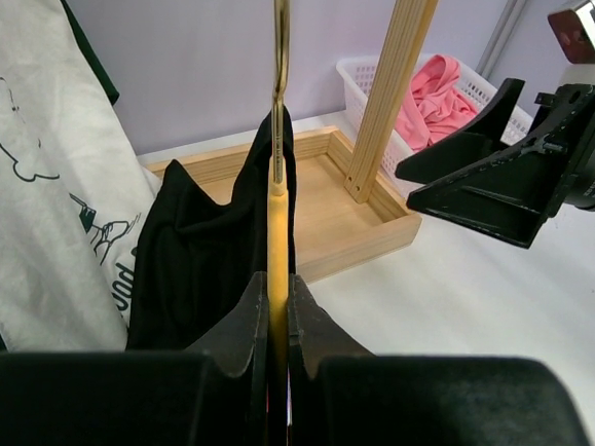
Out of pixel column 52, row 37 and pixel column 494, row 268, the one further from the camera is pixel column 494, row 268.
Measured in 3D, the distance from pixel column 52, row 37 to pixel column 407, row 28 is 0.360 m.
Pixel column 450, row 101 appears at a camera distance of 0.693 m.
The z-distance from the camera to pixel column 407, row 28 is 0.443 m.
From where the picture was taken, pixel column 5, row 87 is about 0.284 m away.
